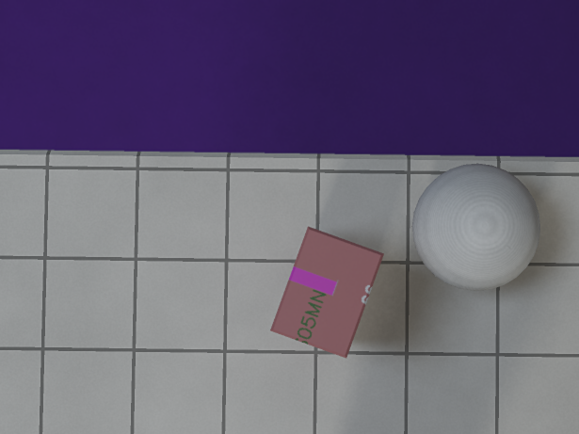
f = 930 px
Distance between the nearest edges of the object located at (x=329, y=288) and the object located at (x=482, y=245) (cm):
1.3 centimetres
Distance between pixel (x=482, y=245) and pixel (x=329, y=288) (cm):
5.5 centimetres
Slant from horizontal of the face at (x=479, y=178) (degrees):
47 deg
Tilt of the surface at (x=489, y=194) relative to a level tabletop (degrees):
27 deg
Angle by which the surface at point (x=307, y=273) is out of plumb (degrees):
90 deg
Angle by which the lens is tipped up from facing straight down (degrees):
4 deg
